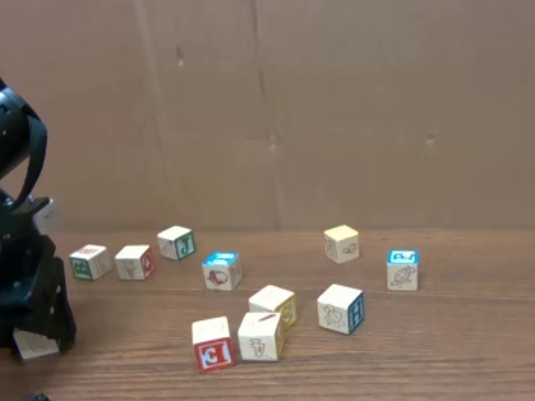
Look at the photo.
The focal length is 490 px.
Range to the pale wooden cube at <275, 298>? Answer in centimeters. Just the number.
43.4
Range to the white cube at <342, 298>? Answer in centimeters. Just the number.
43.3
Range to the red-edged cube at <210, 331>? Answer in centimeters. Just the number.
39.9
